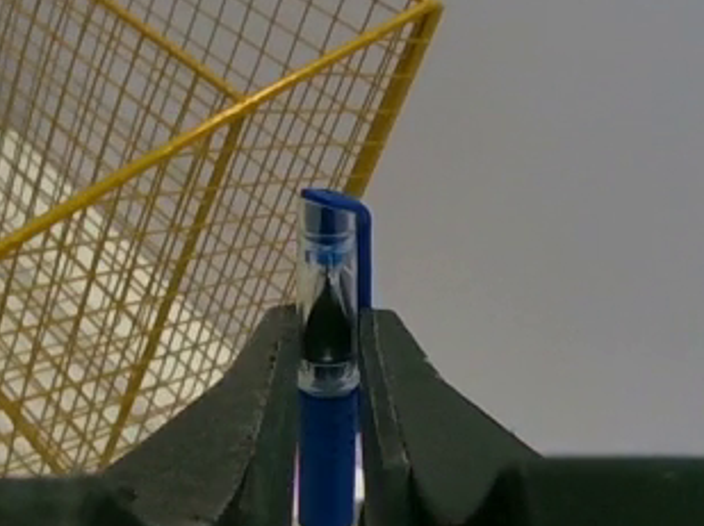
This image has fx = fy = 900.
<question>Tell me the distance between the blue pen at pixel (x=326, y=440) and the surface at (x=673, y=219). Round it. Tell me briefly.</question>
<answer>Roughly 24cm.</answer>
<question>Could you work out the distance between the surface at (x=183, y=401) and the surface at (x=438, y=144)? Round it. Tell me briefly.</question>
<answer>Around 17cm.</answer>
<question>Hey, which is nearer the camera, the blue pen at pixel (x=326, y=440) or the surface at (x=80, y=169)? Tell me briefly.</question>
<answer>The blue pen at pixel (x=326, y=440), by the look of it.</answer>
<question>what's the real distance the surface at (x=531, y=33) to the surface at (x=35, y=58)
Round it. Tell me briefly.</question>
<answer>33cm</answer>
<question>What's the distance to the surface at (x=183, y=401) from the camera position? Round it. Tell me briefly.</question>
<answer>It's about 43cm away.</answer>
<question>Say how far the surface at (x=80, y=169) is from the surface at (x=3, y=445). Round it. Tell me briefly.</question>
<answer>~23cm</answer>
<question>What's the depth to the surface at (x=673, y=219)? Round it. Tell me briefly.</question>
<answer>The camera is 34cm from the surface at (x=673, y=219).</answer>
